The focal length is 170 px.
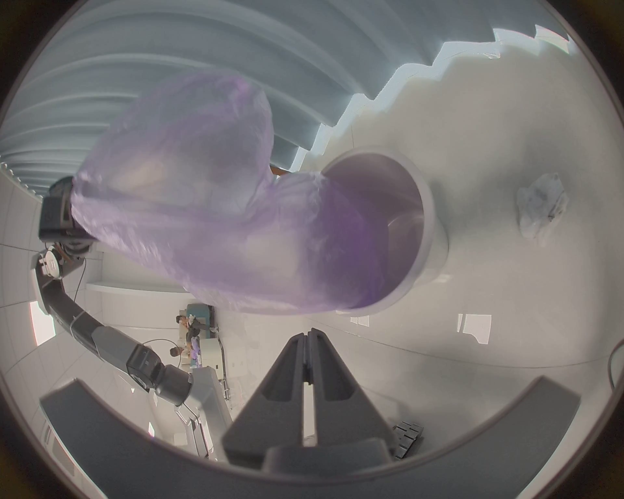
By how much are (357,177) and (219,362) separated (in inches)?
120.27

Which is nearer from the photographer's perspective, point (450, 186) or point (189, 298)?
point (450, 186)

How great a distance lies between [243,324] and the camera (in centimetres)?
134.8

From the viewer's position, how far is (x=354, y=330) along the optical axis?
45.3 centimetres

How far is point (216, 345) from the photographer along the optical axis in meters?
2.34

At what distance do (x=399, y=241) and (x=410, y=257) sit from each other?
0.154ft

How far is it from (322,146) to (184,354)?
4065 mm

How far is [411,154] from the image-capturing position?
357mm

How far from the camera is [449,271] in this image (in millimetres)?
279

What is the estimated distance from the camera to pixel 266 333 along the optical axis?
0.94m

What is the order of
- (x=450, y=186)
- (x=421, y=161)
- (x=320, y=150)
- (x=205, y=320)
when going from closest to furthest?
1. (x=450, y=186)
2. (x=421, y=161)
3. (x=320, y=150)
4. (x=205, y=320)

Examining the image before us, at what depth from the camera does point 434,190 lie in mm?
313

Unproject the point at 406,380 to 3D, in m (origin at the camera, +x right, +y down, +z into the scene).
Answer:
(0.226, 0.308, 0.306)

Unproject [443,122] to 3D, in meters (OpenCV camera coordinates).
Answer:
(0.322, -0.313, 0.280)

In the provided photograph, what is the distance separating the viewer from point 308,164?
0.75 meters

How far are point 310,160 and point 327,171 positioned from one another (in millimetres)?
564

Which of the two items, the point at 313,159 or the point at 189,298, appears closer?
the point at 313,159

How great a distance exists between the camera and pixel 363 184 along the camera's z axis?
0.918ft

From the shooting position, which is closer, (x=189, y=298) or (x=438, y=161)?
(x=438, y=161)

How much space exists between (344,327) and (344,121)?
76.3cm

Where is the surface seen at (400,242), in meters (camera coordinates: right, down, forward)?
(0.211, -0.020, 0.370)

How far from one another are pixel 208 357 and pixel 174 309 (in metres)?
1.51

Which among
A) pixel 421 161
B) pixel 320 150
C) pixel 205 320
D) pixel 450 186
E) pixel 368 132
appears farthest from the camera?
pixel 205 320
